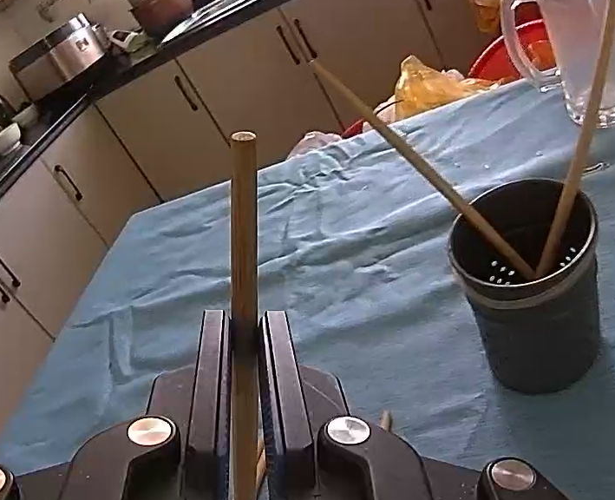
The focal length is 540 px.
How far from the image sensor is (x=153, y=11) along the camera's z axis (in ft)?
5.748

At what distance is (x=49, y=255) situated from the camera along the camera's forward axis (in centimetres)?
133.2

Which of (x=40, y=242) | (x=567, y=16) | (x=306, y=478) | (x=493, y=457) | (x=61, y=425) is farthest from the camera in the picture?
(x=40, y=242)

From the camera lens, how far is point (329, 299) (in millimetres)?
440

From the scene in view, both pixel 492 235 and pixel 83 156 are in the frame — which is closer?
pixel 492 235

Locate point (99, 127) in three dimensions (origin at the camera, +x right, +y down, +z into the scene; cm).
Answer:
(-69.4, -40.5, 165.2)

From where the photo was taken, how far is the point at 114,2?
192.5 cm

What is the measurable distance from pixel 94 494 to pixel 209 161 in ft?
5.755

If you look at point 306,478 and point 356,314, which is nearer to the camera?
point 306,478

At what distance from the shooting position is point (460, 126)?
54.8 cm

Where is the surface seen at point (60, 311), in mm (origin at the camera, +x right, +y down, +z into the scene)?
(-658, 178, 1323)

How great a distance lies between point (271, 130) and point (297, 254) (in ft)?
4.002

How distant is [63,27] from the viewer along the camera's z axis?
150.2cm

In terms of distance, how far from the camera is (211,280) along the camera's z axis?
534 mm

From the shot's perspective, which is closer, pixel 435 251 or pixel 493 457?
pixel 493 457

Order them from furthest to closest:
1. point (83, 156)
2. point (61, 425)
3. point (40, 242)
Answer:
point (83, 156) → point (40, 242) → point (61, 425)

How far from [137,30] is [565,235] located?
2.077m

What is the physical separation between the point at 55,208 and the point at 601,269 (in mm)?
1412

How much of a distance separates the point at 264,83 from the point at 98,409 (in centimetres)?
128.9

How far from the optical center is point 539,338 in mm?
256

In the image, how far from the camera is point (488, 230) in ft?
0.919

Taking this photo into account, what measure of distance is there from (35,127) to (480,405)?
1.689 meters

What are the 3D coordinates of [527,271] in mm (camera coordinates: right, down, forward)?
(125, 14, 284)
